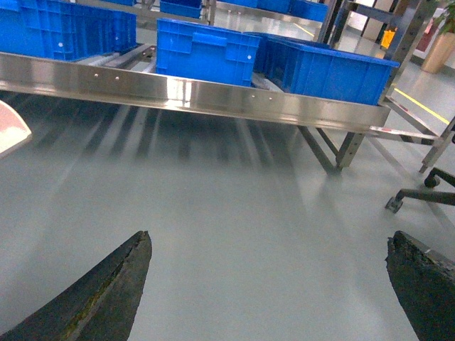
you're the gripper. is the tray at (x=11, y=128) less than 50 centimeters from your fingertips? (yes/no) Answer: yes
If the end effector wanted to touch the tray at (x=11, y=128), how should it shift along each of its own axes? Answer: 23.4 centimeters left; 3.0 centimeters down; 18.9 centimeters forward
